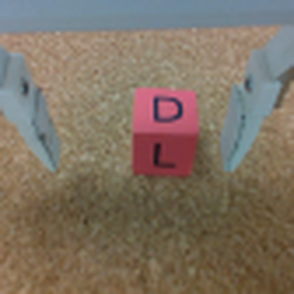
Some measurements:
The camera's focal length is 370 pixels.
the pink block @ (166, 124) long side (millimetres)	46
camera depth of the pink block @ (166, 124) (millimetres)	186
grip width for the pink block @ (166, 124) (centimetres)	3.1
